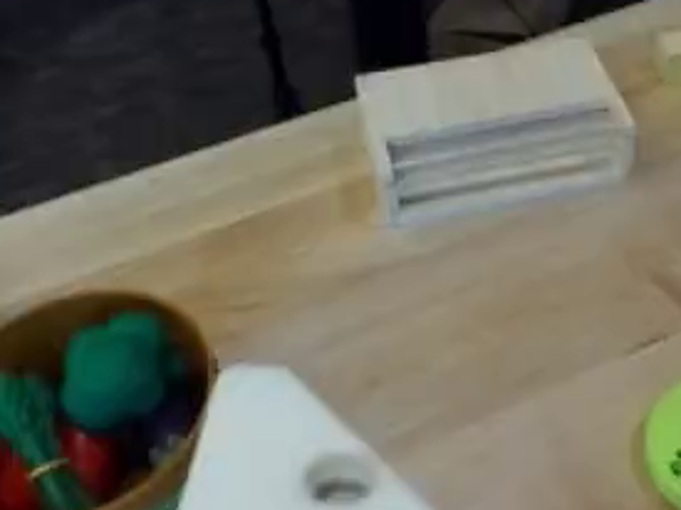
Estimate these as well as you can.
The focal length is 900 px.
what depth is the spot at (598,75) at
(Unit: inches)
It's about 25.7 inches away.
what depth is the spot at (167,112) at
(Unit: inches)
It's about 86.1 inches away.
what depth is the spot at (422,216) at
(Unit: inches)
It's about 25.6 inches away.
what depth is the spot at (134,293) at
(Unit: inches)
It's about 20.1 inches away.
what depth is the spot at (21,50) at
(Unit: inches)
It's about 95.3 inches away.
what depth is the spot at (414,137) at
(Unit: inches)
It's about 25.1 inches away.
